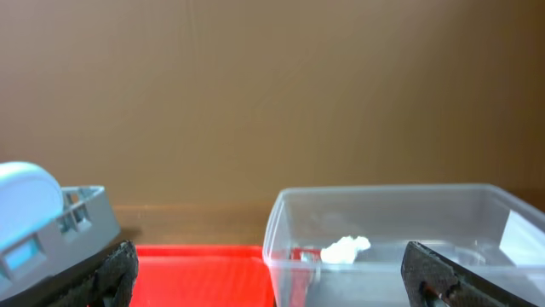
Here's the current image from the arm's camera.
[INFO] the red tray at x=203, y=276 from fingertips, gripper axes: 10.4 cm to the left / 27.6 cm down / 23.2 cm forward
